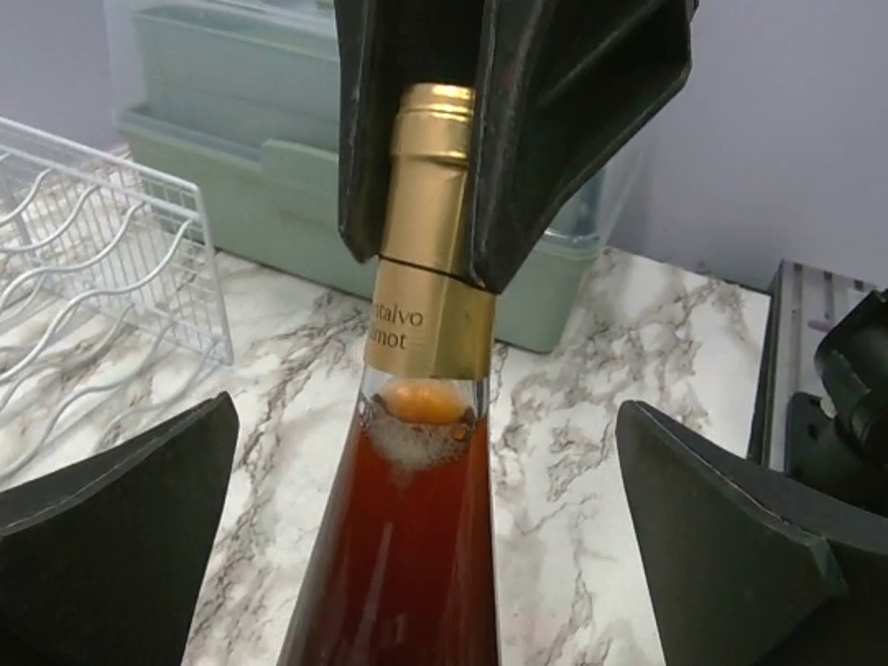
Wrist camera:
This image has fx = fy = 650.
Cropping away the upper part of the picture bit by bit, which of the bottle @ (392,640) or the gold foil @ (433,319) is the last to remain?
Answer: the bottle
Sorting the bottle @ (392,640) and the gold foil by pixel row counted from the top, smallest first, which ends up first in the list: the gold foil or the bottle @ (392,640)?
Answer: the gold foil
